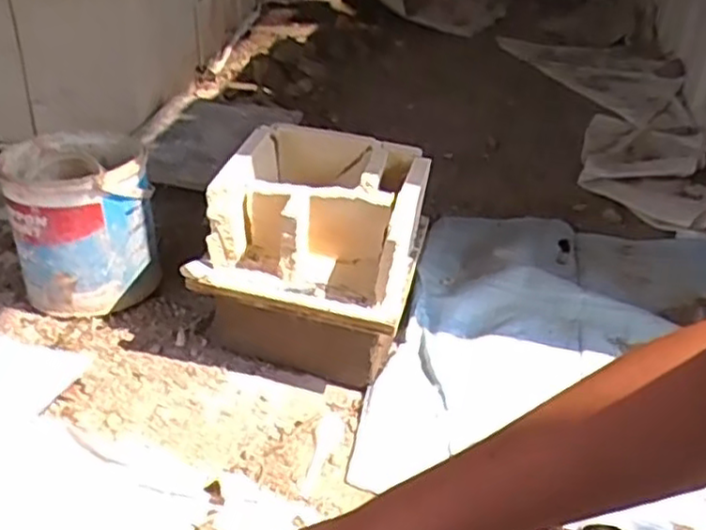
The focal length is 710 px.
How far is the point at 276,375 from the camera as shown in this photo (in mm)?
834

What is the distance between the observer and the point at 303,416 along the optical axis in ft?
2.554

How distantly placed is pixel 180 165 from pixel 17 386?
48.2 cm

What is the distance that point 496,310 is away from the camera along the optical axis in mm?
944

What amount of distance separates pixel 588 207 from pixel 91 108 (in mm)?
882

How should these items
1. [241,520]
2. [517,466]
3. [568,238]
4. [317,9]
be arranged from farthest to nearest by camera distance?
[317,9]
[568,238]
[241,520]
[517,466]

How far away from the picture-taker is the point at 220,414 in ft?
2.550

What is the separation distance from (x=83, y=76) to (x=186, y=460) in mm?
775

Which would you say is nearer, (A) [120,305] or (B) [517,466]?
(B) [517,466]

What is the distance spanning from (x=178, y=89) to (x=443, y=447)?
91.0 centimetres

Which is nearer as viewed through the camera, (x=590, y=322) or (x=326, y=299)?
(x=326, y=299)

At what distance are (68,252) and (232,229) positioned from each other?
219mm

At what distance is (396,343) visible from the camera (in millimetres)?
872

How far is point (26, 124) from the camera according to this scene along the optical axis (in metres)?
1.251

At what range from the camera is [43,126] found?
125.0cm

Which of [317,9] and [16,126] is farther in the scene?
[317,9]

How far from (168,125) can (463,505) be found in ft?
3.255

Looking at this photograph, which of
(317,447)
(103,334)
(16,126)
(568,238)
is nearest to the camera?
(317,447)

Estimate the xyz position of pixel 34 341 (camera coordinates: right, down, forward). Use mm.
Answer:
(-388, 93, 860)

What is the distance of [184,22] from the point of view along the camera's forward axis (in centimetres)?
139.4

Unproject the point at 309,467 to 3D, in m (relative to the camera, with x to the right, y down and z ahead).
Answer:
(-0.044, 0.205, 0.719)

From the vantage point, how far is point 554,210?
120.7 centimetres

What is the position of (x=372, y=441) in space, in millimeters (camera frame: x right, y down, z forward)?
(20, 187, 752)
